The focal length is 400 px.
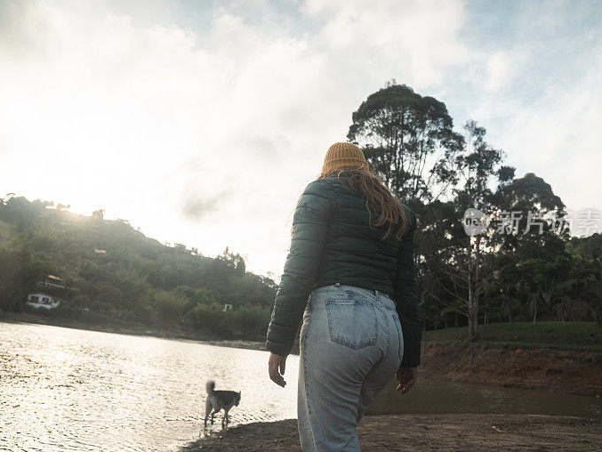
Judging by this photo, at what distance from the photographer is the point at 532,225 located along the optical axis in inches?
873

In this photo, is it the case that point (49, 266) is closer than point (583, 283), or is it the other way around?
point (583, 283)

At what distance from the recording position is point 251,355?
98.0 ft

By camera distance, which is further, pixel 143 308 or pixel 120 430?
pixel 143 308

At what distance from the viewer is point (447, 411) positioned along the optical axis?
8.75 metres

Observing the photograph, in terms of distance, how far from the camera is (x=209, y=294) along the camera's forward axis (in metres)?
67.7

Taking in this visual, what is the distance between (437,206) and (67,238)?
67.5 meters

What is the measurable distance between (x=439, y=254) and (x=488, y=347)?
5.30m

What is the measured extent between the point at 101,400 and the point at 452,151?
19.2m

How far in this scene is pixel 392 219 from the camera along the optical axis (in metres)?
1.67

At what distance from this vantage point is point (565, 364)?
1573 cm

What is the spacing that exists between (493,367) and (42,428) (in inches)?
722

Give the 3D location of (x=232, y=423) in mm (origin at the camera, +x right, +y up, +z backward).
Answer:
(-995, -2885, -5868)

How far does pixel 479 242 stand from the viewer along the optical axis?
2085cm

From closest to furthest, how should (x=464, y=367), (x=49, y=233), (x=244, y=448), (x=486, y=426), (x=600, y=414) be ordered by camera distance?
1. (x=244, y=448)
2. (x=486, y=426)
3. (x=600, y=414)
4. (x=464, y=367)
5. (x=49, y=233)

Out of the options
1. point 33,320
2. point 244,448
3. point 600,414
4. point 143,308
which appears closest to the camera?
point 244,448

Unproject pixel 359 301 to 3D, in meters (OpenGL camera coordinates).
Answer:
(0.22, -0.28, -1.47)

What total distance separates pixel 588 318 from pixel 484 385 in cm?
1130

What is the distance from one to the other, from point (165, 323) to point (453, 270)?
4239 centimetres

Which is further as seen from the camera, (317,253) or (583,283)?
(583,283)

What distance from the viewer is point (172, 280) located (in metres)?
73.6

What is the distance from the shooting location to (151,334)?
47.0 m

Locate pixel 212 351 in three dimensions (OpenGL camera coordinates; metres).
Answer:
(-5.96, -8.54, -27.29)
